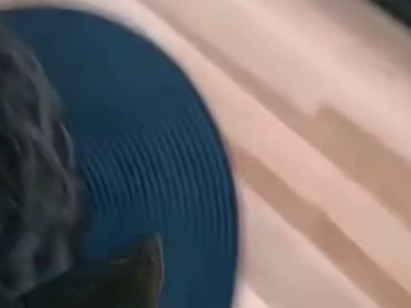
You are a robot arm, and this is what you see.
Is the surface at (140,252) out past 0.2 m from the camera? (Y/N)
N
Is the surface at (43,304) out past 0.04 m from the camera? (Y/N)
Y
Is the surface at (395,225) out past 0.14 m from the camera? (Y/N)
Y
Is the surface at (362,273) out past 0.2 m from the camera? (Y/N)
Y
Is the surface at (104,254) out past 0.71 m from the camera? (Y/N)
N
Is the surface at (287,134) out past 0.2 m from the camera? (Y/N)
Y
